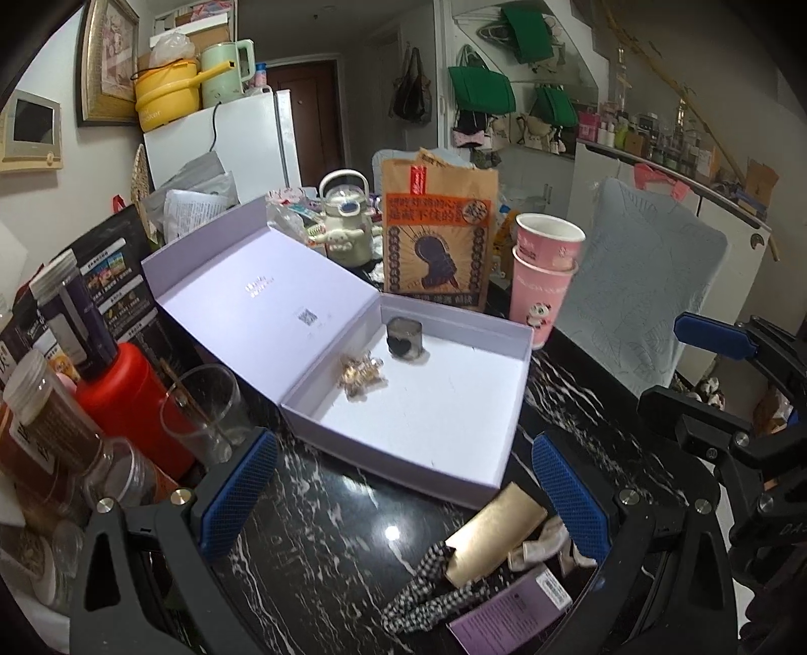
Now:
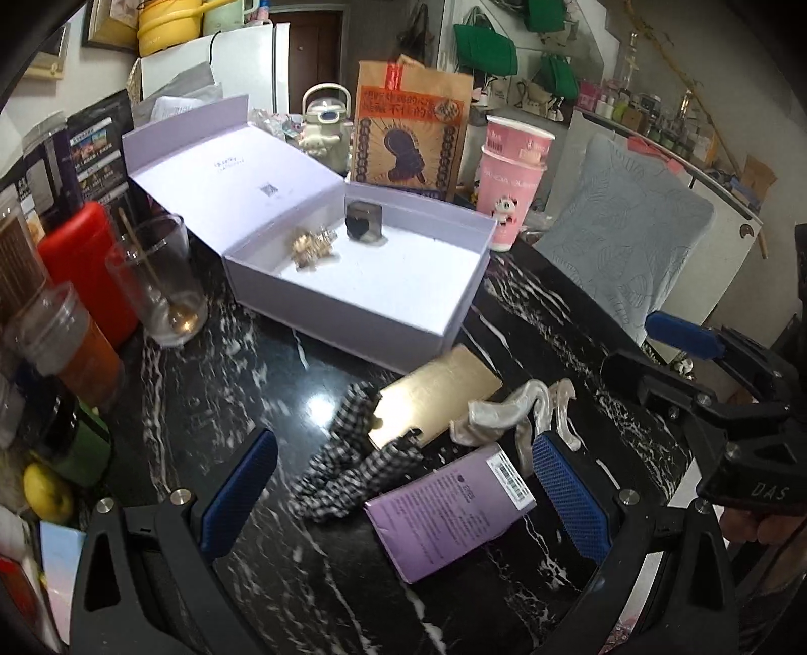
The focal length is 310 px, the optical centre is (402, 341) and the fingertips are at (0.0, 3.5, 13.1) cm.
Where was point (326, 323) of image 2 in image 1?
[390, 468]
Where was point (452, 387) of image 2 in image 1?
[507, 524]
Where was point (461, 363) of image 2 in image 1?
[513, 500]
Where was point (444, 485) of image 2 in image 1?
[504, 603]
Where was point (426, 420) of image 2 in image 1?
[489, 556]
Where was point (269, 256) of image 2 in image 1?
[319, 389]
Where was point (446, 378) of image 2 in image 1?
[501, 518]
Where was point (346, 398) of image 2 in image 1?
[428, 558]
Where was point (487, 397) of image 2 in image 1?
[535, 526]
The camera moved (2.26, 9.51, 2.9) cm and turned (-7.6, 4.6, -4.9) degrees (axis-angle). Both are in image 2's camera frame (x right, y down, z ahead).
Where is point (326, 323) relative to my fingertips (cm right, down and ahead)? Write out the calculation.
Same point in image 1: (390, 468)
Lens distortion: too large to triangulate
Depth by eye: about 25.4 cm
Right of the camera: about -6.4 cm
Down from the camera: about -1.5 cm
Offset = (right, down, depth) - fingertips = (-6.4, -1.5, 25.4) - (0.0, 3.5, 13.1) = (-6.4, -5.0, 12.3) cm
Would closing now pinch that exact spot? no
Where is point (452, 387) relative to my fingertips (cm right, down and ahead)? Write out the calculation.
Same point in image 1: (507, 524)
Lens distortion: too large to triangulate
Depth by eye: about 20.5 cm
Right of the camera = (x - centre x) * depth / focal length = (452 - 402) * 20.5 / 310 = 3.3 cm
Down from the camera = (y - centre y) * depth / focal length = (387 - 341) * 20.5 / 310 = 3.0 cm
Offset = (right, down, depth) - fingertips = (3.3, 3.0, 20.5) - (0.0, 3.5, 13.1) = (3.3, -0.5, 7.4) cm
Would closing now pinch that exact spot? no
